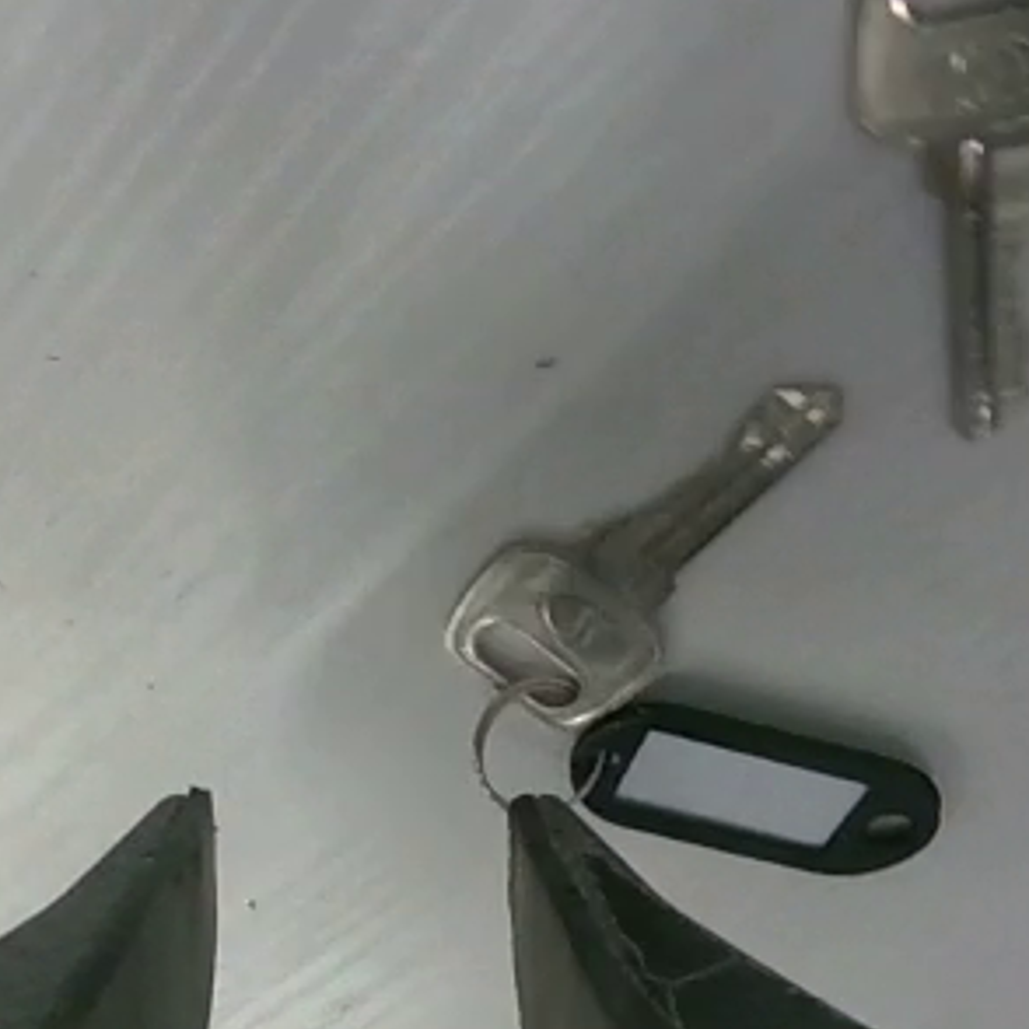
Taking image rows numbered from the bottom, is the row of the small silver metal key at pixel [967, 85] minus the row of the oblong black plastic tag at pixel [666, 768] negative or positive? positive
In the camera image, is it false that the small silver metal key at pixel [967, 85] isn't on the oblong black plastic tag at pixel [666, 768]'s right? yes
